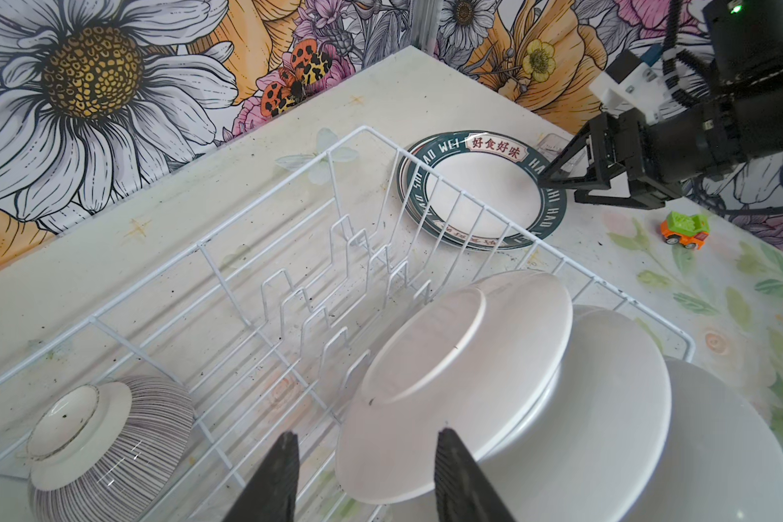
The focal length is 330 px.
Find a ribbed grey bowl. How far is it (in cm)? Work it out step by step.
Location: (112, 453)
Edges: (47, 411), (160, 491)
Span in pixels = √((160 - 47)² + (491 - 411)²) = 138 px
Actual span ≈ 9.7 cm
Distance = focal length · actual span / span in pixels = 330 · 9.7 / 138 = 23.2 cm
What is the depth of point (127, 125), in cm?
40.8
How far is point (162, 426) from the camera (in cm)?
24.7
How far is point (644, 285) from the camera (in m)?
0.399
